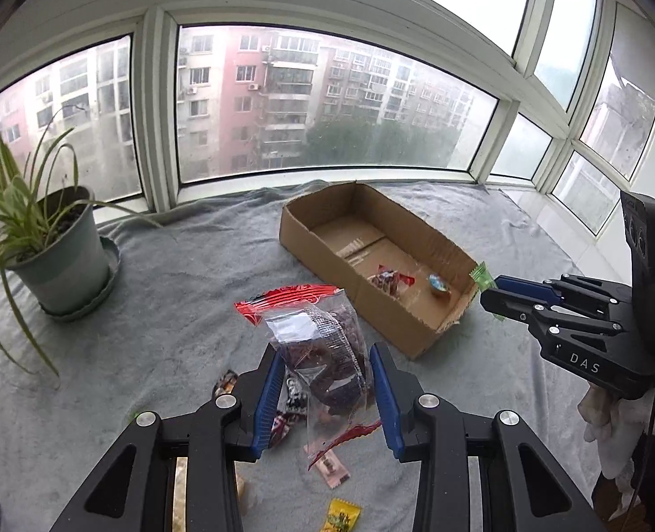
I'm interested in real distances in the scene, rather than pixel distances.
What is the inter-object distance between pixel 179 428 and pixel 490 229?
27.00 inches

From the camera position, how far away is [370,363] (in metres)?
0.109

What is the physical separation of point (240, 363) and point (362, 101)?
1.648 ft

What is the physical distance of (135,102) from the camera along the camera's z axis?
253 millimetres

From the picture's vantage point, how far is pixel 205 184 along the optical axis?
0.436 meters

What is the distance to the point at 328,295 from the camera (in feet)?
0.408

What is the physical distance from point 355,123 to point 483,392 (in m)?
0.519

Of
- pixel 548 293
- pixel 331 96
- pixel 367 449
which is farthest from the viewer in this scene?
pixel 331 96

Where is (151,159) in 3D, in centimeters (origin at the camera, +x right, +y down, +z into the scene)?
(-24.7, -15.4, 31.0)

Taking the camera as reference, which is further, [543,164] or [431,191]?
[543,164]

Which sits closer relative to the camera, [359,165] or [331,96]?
[331,96]

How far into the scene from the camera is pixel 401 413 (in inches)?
2.83

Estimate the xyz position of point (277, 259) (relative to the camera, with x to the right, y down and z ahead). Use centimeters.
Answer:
(-6.7, -0.9, 36.8)

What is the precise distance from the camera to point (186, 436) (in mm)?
60

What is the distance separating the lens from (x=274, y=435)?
204 mm

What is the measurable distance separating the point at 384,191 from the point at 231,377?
1.596 ft

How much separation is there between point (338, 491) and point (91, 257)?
361mm

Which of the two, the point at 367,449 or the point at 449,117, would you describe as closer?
the point at 367,449

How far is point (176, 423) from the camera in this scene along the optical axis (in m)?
0.065

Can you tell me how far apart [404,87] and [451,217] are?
1.007 feet

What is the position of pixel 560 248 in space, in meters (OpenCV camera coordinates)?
(0.741, -0.066, 0.640)

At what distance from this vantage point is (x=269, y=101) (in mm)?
397

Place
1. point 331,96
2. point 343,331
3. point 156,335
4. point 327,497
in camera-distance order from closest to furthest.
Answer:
point 343,331 → point 327,497 → point 156,335 → point 331,96
